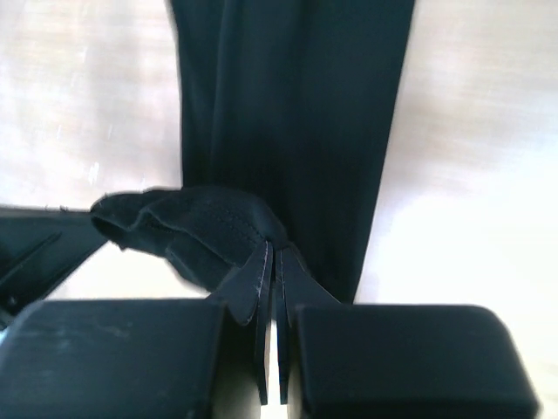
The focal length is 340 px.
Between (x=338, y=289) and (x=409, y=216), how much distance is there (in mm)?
75

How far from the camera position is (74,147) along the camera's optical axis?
0.350 metres

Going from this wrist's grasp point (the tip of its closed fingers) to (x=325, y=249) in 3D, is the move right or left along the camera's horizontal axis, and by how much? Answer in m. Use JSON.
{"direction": "right", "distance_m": 0.035}

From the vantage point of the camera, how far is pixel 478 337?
33 mm

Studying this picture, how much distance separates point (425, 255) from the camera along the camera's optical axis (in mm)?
222

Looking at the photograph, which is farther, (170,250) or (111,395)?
(170,250)

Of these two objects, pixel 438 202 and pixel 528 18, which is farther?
pixel 438 202

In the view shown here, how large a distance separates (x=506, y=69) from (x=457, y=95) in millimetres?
25

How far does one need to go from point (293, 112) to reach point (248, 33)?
0.061 metres

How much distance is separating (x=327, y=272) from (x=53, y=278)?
18.0cm

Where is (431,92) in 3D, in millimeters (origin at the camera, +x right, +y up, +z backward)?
(86, 66, -193)

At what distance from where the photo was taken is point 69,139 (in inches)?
13.76

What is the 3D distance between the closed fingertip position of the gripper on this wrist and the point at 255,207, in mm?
40

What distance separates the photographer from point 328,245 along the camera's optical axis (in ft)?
0.802

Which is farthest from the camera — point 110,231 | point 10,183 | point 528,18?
point 10,183

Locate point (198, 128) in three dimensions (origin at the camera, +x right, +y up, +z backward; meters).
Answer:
(-0.064, 0.063, -0.268)

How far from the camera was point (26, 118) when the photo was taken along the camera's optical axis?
0.372 metres

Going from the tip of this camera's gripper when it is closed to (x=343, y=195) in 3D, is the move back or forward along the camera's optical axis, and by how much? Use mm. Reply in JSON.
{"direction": "forward", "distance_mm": 82}

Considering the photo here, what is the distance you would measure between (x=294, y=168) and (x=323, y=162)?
0.022 metres

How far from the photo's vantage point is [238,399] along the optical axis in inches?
2.23

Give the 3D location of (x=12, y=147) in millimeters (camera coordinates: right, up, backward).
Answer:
(-318, 73, -401)

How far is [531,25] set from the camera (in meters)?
0.166

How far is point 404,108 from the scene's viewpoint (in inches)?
7.93

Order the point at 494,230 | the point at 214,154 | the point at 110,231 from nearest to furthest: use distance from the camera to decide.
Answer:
the point at 494,230
the point at 110,231
the point at 214,154

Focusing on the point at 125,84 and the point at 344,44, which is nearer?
the point at 344,44

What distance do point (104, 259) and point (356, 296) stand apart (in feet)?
0.944

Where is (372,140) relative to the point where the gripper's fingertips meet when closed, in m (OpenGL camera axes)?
(0.061, 0.060, -0.064)
